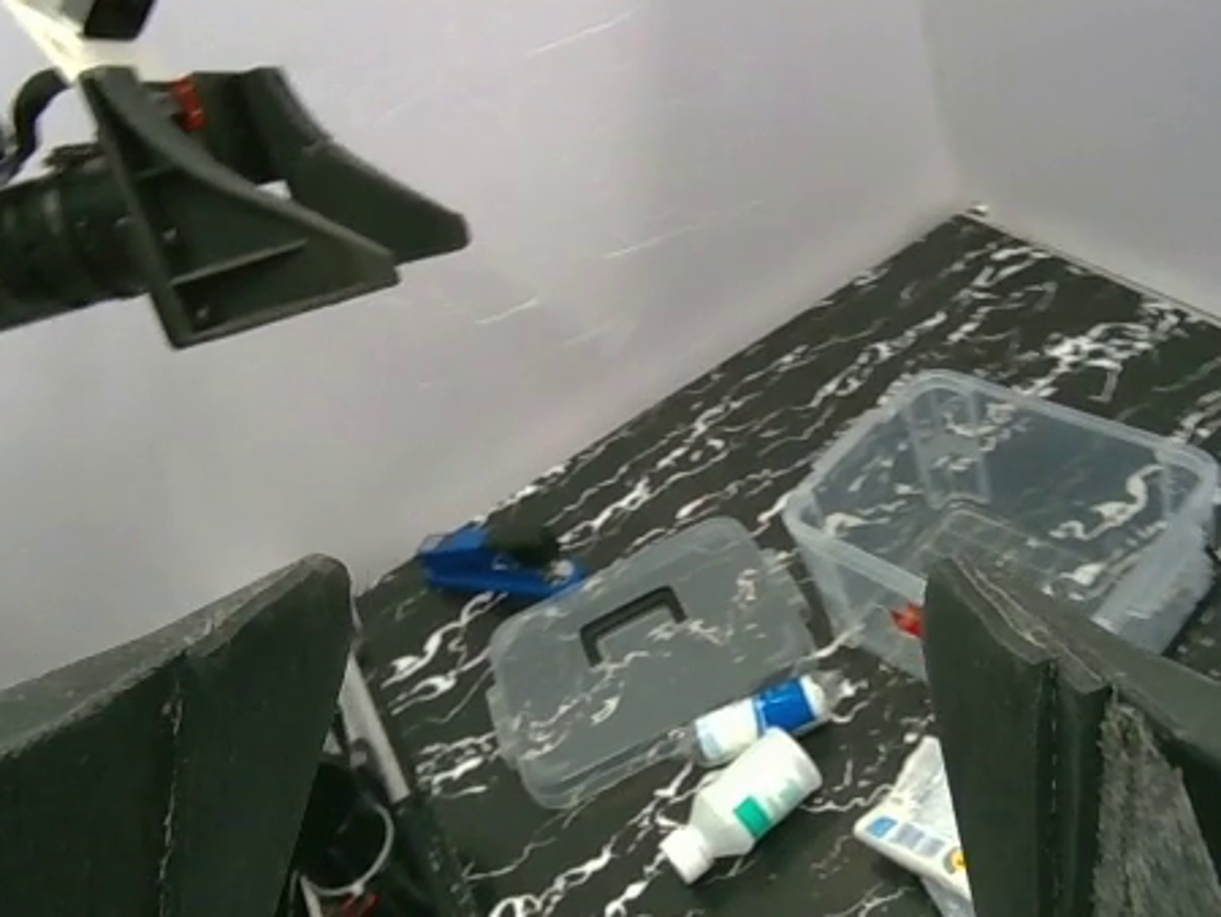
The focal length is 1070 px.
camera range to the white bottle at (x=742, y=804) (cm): 62
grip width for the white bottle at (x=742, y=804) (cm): 4
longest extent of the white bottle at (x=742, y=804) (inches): 4
